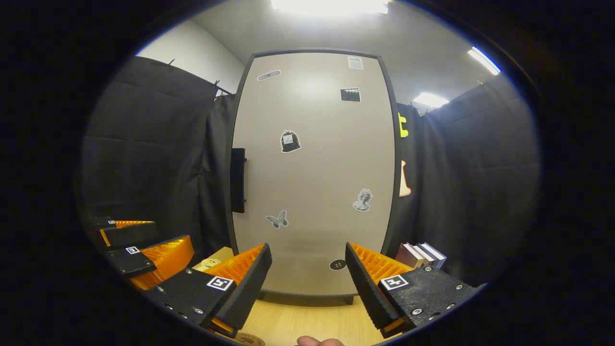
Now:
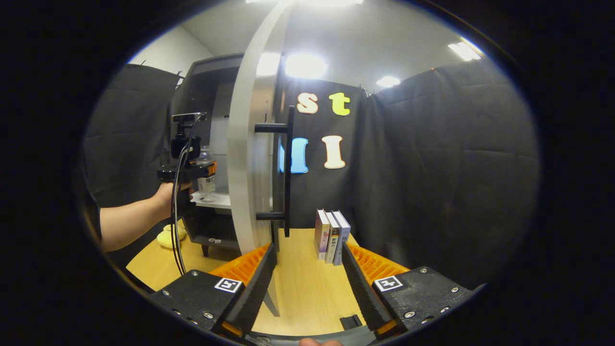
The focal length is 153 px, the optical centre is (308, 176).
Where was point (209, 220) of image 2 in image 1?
hidden
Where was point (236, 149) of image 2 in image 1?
moved
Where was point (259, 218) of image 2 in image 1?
moved
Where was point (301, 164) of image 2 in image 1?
hidden
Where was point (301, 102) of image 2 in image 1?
hidden
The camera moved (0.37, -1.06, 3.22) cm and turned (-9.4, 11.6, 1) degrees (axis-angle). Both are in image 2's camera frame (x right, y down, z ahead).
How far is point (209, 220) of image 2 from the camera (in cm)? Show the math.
In image 1: hidden, so can't triangulate
Depth ~ 57.4 cm
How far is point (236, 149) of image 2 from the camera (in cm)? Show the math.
In image 1: it moved, so can't triangulate
Depth ~ 10.2 cm
